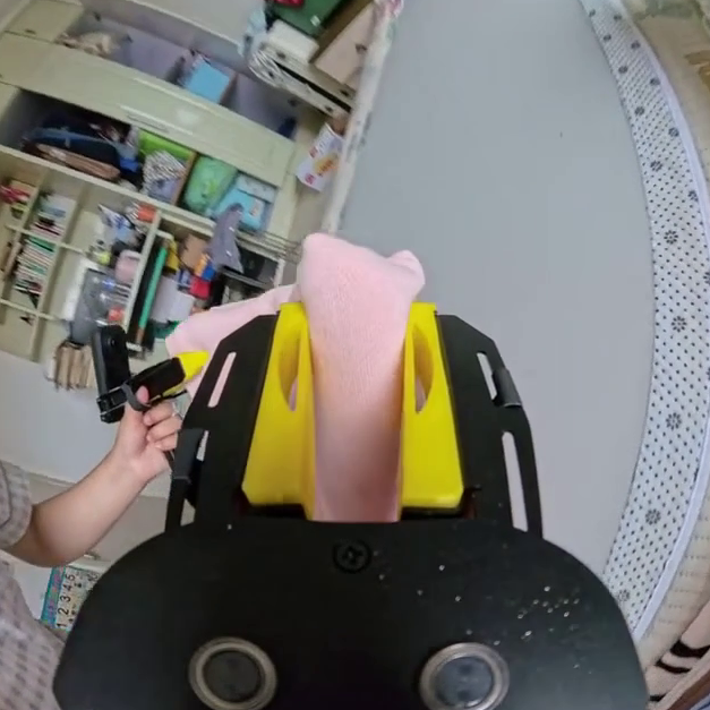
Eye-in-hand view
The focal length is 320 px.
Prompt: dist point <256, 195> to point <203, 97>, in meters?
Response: 0.76

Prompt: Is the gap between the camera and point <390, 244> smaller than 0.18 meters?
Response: nope

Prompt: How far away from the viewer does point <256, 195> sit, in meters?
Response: 1.84

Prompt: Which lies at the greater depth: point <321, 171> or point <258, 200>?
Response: point <258, 200>

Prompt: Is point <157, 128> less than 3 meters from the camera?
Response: yep

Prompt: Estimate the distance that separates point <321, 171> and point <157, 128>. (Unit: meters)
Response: 1.06

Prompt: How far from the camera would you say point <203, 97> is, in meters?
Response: 1.43

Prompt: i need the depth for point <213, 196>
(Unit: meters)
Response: 1.65

